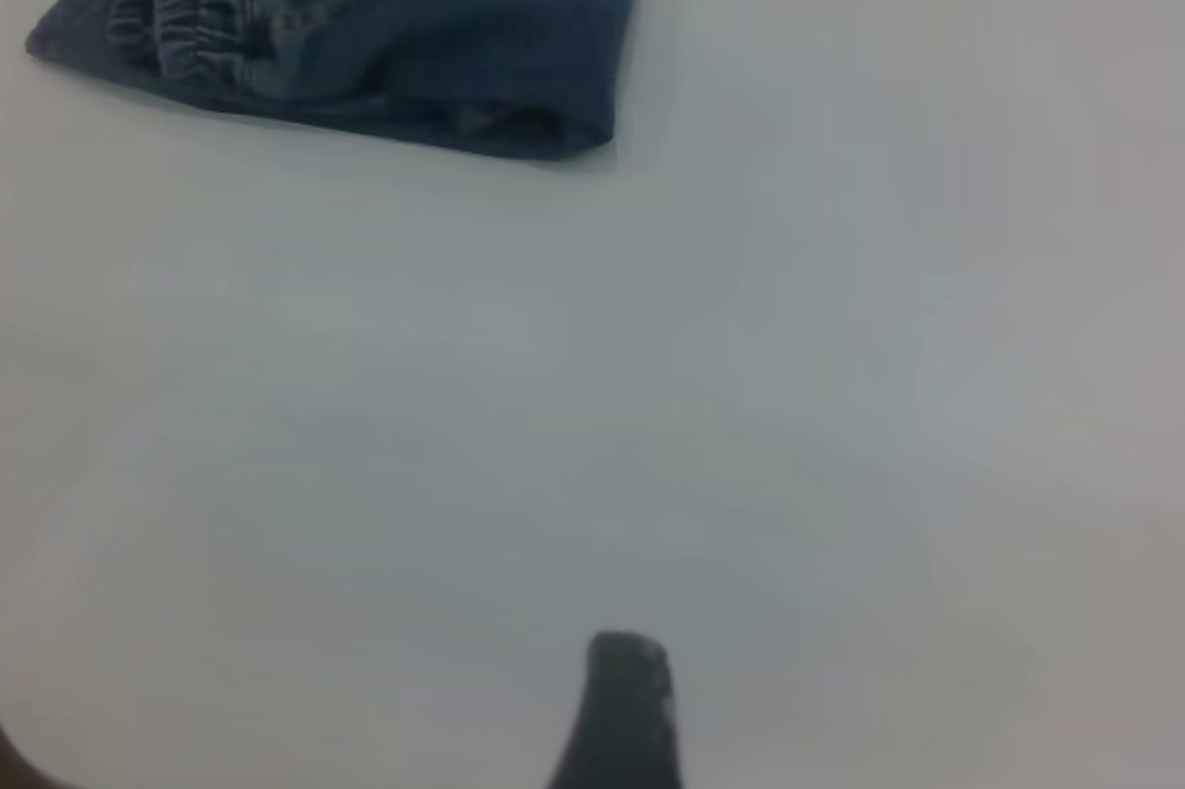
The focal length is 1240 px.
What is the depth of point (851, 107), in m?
0.528
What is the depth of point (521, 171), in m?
0.515
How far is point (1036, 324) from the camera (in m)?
0.468
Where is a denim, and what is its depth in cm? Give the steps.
Pixel: (431, 13)
Endpoints: (42, 19), (628, 19)
Apparent span = 628 - 42 = 586 px
Actual span ≈ 25.9 cm
Depth = focal length × actual span / apparent span = 1240 × 25.9 / 586 = 54.8 cm
